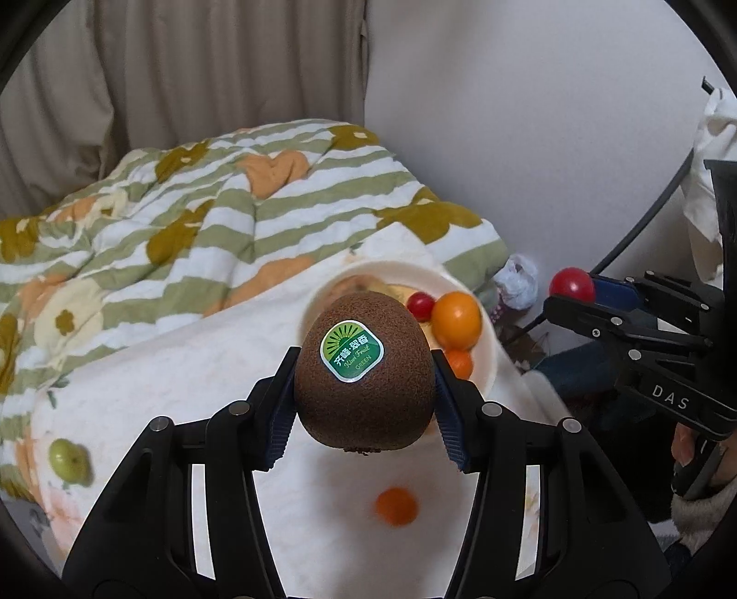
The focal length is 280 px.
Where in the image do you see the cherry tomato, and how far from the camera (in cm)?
[422,306], 28.9 cm

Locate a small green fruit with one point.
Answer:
(69,461)

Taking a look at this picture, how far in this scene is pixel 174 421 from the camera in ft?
0.689

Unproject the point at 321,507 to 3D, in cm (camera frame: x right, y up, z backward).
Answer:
(-3.9, -19.5, -18.6)

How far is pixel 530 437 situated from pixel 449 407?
2.8 centimetres

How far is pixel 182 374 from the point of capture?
0.241m

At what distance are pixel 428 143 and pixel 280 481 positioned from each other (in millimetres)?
1027

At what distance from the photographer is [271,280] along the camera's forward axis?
501mm

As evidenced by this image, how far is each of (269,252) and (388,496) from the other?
1.751 ft

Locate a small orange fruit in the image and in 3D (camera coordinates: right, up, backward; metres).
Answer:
[395, 506], at (0.023, -0.175, -0.170)

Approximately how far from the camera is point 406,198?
28.44 inches

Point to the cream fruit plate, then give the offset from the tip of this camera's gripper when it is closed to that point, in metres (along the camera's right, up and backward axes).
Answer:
[488, 355], offset (0.122, -0.039, -0.131)

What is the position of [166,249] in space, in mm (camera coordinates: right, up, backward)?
(-464, 76, -537)

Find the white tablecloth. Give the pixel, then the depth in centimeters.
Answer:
(184, 383), 23.7 centimeters

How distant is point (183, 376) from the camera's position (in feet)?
0.789

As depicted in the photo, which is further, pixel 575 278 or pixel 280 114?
pixel 280 114

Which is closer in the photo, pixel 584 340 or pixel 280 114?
pixel 584 340

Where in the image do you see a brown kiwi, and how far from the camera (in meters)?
(363, 373), 0.081 meters

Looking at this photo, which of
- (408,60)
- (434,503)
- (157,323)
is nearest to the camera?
(434,503)

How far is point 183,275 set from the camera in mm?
447

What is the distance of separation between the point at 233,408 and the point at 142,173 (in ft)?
3.539

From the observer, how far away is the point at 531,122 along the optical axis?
544mm

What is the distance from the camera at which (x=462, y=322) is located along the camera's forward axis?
9.89 inches
